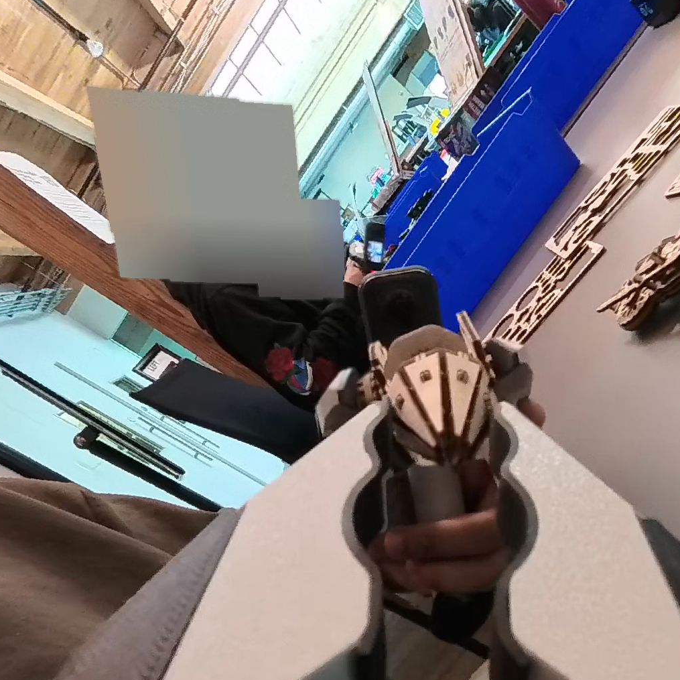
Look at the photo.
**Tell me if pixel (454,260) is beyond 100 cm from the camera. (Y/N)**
N

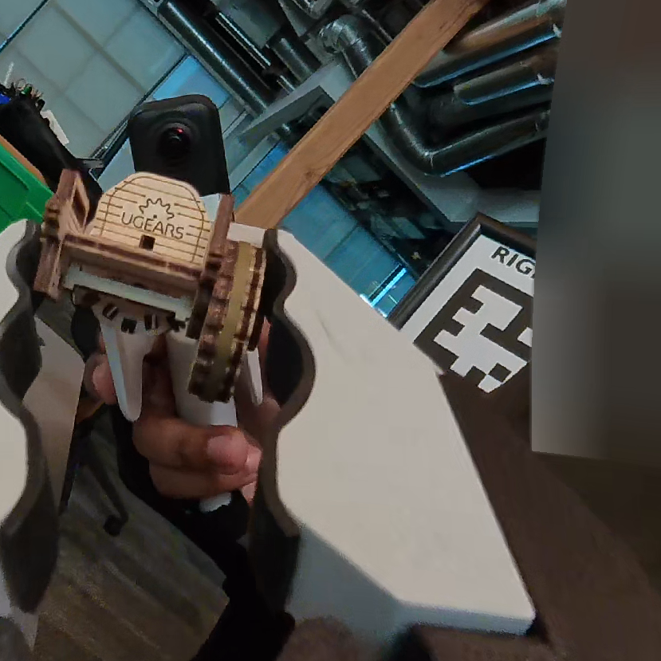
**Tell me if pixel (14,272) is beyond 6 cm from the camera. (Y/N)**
Y

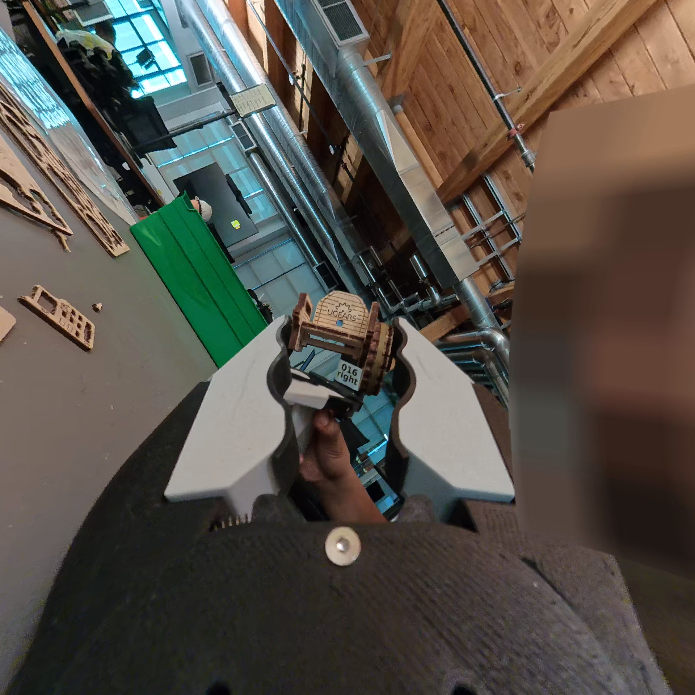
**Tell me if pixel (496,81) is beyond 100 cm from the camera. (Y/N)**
Y

